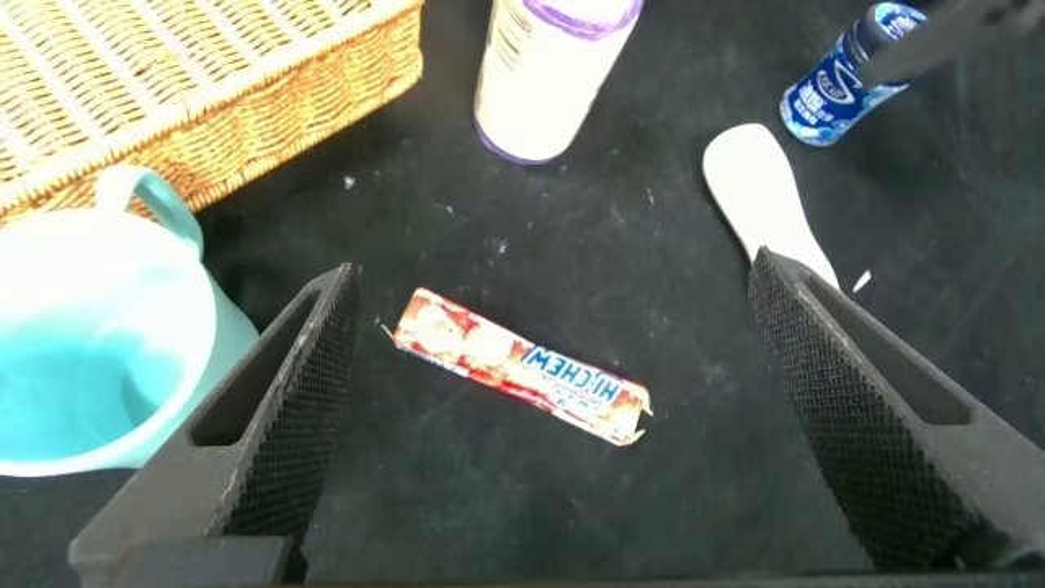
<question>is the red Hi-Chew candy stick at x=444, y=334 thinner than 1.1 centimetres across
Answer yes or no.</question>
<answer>No.</answer>
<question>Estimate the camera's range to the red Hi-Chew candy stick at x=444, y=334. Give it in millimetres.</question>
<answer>Somewhere near 254 millimetres.</answer>
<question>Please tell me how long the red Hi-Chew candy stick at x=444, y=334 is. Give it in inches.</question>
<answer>4.8 inches end to end.</answer>
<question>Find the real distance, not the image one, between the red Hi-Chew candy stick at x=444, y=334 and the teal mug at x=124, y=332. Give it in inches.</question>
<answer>roughly 5.5 inches</answer>
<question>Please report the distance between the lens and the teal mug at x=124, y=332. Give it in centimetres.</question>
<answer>About 22.9 centimetres.</answer>
